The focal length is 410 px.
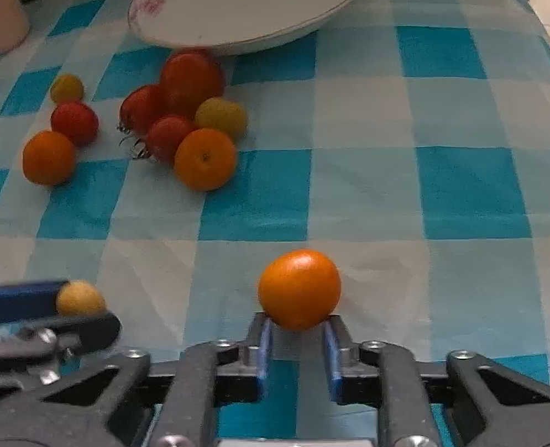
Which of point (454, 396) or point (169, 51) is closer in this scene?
point (454, 396)

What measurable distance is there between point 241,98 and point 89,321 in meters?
0.17

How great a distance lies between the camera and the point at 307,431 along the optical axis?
15.6 cm

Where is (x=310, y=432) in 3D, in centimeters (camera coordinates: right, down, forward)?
(1.4, 8.7, 15.5)

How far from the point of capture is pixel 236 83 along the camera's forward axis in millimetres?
261

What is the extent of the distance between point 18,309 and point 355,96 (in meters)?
0.21

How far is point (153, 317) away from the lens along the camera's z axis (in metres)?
0.19

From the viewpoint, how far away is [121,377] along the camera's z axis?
0.259ft

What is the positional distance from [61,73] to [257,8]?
17.8 centimetres

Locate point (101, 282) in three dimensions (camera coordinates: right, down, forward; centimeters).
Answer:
(-9.4, 3.1, 20.6)

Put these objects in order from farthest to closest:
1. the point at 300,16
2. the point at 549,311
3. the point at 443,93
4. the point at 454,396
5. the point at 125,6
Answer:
1. the point at 125,6
2. the point at 300,16
3. the point at 443,93
4. the point at 549,311
5. the point at 454,396

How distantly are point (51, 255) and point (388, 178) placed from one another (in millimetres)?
197

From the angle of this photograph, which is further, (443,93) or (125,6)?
(125,6)

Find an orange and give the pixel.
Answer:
[299,289]

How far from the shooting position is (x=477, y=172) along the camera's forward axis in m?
0.20

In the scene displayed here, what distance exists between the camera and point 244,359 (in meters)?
0.10

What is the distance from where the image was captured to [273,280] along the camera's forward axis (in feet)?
0.46

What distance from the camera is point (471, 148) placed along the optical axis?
0.674 feet
